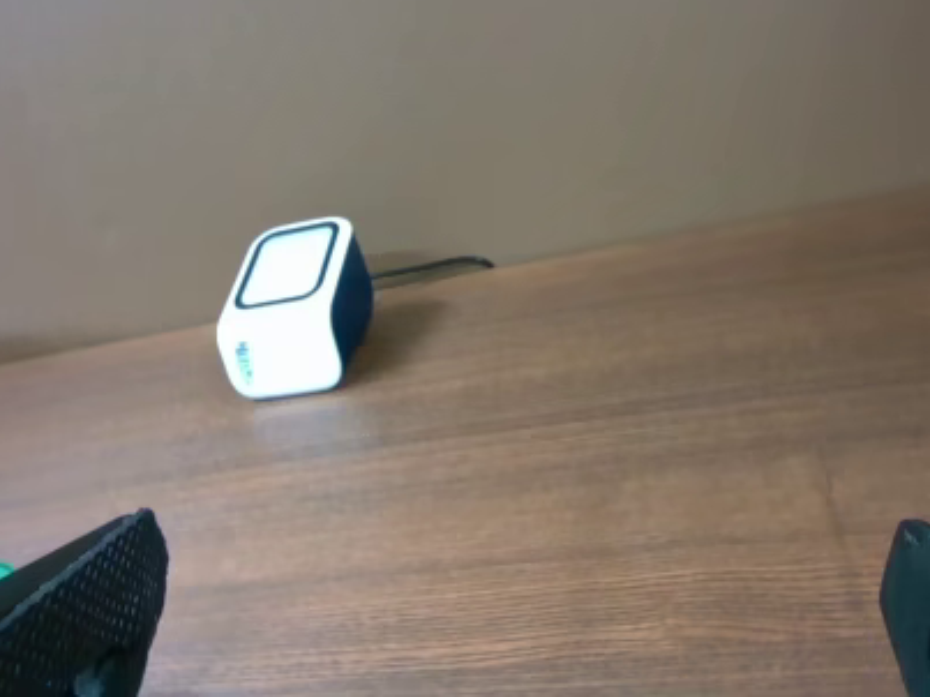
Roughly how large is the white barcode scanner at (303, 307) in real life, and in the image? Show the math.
True size ≈ 11.5 cm
Edge pixels: (221, 321), (373, 296)
Apparent size = √((373 - 221)² + (321 - 296)²) = 154 px
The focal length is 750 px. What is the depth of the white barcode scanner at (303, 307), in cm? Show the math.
Distance = focal length · true size / apparent size = 750 · 11.5 / 154 = 56.0 cm
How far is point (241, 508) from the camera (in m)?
0.428
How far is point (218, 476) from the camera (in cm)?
46.3
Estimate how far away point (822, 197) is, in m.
0.597
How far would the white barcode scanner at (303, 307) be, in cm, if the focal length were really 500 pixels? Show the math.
Distance = focal length · true size / apparent size = 500 · 11.5 / 154 = 37.3 cm
